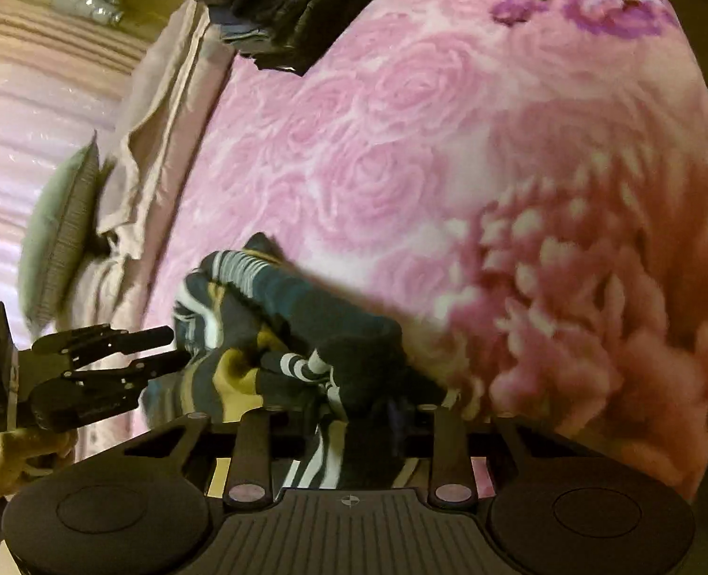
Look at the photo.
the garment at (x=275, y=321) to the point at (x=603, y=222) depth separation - 6.2 centimeters
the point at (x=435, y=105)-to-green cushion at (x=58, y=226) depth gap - 24.5 centimeters
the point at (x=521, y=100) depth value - 17.9 centimeters
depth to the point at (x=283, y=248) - 29.7 centimeters
